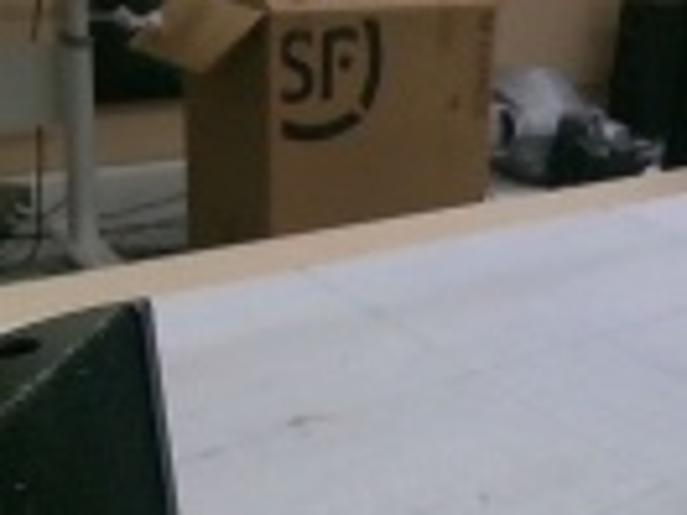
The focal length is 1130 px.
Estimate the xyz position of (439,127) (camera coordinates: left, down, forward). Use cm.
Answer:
(-19.2, -25.1, 220.3)

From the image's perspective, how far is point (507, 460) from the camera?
38.8cm

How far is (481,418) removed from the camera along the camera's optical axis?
1.364ft

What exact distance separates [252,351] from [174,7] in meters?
1.649

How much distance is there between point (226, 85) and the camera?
2.073 meters

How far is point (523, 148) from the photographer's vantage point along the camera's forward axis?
9.163ft

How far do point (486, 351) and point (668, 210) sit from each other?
0.844 ft

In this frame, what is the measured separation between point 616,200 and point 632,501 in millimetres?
354

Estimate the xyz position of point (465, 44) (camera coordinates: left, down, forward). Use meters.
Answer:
(-0.238, -0.408, 2.175)

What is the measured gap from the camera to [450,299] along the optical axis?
1.719 feet

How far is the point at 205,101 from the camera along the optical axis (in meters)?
2.136

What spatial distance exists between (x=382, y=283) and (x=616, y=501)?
0.203 m

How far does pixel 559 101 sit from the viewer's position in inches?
113.75

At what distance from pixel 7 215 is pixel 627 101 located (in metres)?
1.851

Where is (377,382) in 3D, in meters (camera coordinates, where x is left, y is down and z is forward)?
(-0.015, 0.048, 0.442)

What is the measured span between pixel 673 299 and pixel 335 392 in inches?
7.51

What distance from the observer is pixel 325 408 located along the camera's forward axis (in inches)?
16.67

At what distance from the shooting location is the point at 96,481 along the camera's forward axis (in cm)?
8.9
